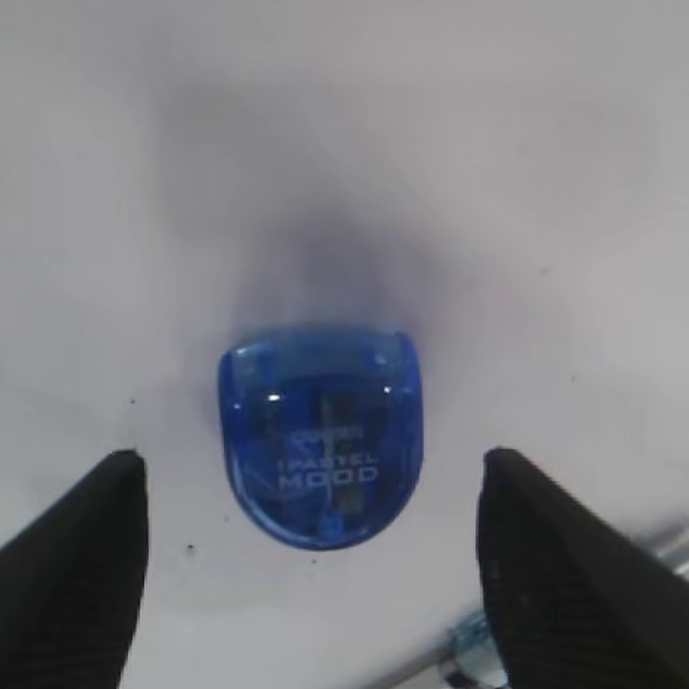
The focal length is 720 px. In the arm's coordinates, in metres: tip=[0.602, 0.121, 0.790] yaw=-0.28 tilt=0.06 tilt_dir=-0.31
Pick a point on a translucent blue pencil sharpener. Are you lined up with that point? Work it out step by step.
Translucent blue pencil sharpener: pixel (318, 401)
Where the gripper would land: (312, 482)
Error right in the image ≈ 0.001 m
Error up in the image ≈ 0.015 m
Image right, in the arm's axes = (cos(yaw), sin(yaw)) = (cos(-0.28), sin(-0.28)) = (0.961, -0.276)
Image up, in the arm's axes = (-sin(yaw), cos(yaw)) = (0.276, 0.961)
Move = error right × image right + error up × image up = 0.001 × (0.961, -0.276) + 0.015 × (0.276, 0.961) = (0.005, 0.014) m
Target = tip + move = (0.602, 0.121) + (0.005, 0.014) = (0.607, 0.135) m
Distance to move = √(0.005² + 0.014²) = 0.015 m
Lined up (within 0.02 m)? 0.015 < 0.02, so yes
